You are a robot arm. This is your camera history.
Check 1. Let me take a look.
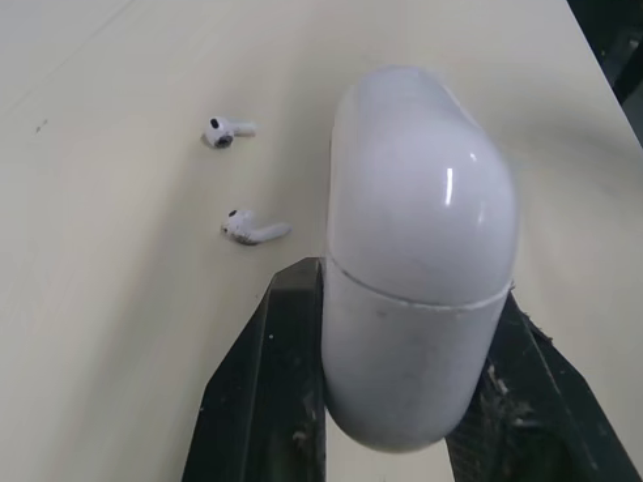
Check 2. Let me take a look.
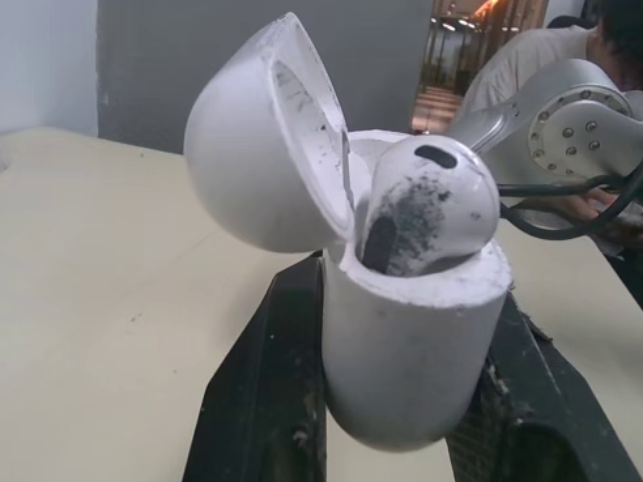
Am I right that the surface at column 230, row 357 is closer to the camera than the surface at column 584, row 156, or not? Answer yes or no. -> Yes
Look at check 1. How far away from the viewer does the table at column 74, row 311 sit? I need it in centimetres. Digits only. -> 20.4
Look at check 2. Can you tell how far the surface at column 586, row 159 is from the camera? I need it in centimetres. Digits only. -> 26.8
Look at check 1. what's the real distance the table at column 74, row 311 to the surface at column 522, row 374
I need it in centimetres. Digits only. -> 18.7
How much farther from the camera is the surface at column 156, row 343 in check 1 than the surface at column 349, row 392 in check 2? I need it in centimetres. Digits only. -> 13.5
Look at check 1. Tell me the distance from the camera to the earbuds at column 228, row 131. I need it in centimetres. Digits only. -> 27.9
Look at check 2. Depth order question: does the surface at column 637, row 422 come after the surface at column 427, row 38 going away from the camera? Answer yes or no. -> No
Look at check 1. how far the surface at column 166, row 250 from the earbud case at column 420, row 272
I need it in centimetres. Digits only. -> 19.1
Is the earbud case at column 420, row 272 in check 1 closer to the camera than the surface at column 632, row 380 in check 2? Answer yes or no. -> Yes
